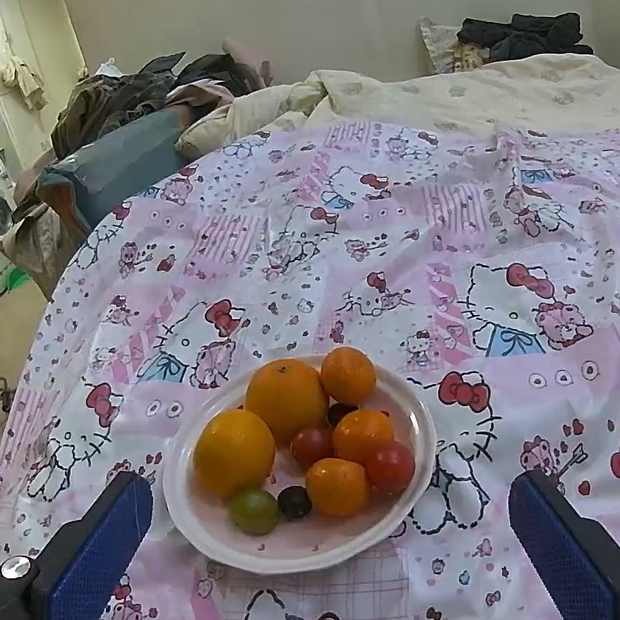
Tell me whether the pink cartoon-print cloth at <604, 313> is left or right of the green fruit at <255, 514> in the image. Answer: right
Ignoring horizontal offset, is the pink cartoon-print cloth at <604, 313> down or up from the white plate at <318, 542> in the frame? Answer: up
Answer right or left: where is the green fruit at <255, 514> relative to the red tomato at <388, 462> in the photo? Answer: left
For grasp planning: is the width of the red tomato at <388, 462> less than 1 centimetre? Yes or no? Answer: No
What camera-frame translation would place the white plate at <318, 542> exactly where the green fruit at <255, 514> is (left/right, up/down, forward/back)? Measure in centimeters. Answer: left by 4.2, up by 1.5, forward by 1.0
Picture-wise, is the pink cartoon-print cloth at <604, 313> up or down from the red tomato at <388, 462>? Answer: up
